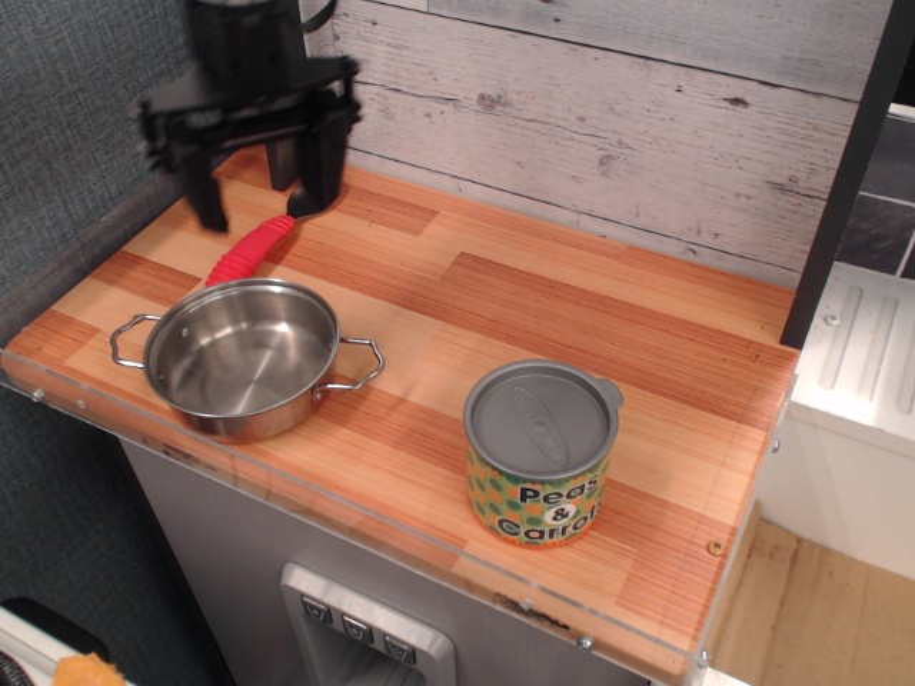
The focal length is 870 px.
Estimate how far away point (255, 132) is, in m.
0.392
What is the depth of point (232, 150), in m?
0.392
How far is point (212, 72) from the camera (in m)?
0.375
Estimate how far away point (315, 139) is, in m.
0.410
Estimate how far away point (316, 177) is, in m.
0.427
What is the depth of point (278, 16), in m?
0.357
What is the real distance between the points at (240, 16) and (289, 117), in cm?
5.8
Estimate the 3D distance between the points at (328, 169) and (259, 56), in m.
0.067
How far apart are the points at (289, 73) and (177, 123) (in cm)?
5.4
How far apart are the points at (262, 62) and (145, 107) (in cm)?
5.2
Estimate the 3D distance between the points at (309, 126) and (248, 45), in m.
0.055
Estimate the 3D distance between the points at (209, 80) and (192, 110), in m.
0.025
